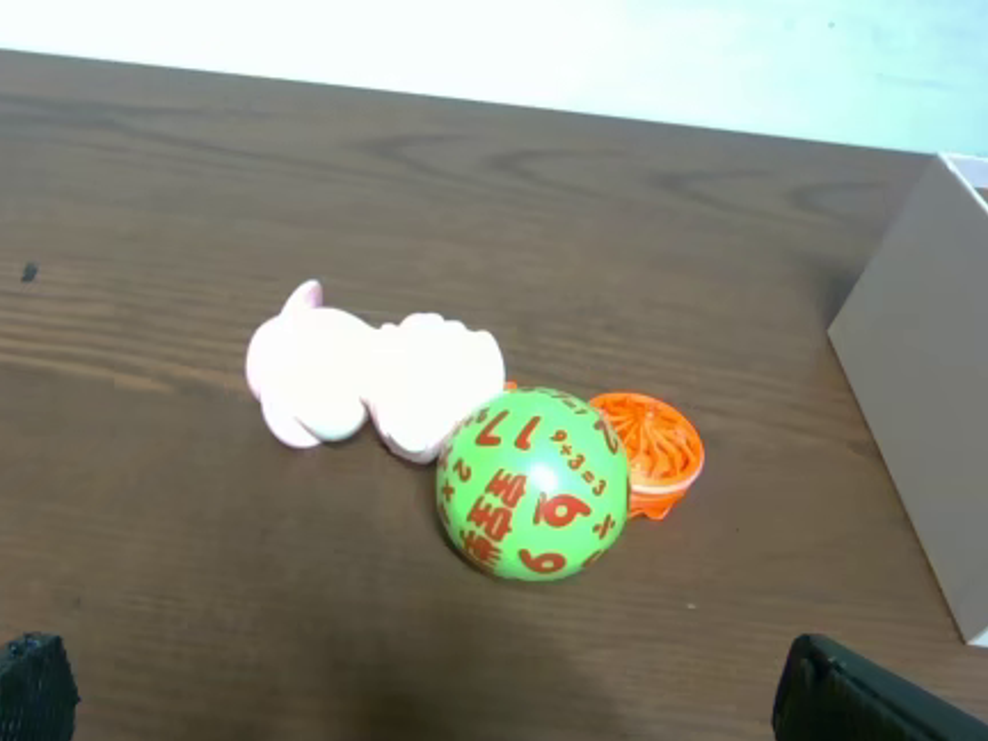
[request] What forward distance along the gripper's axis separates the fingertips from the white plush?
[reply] 7.5 in
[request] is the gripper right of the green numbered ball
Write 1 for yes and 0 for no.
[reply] 0
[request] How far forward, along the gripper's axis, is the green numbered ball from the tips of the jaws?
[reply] 4.9 in
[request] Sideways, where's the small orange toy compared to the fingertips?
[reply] right by 3.7 in
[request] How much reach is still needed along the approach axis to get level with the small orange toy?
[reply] 7.1 in
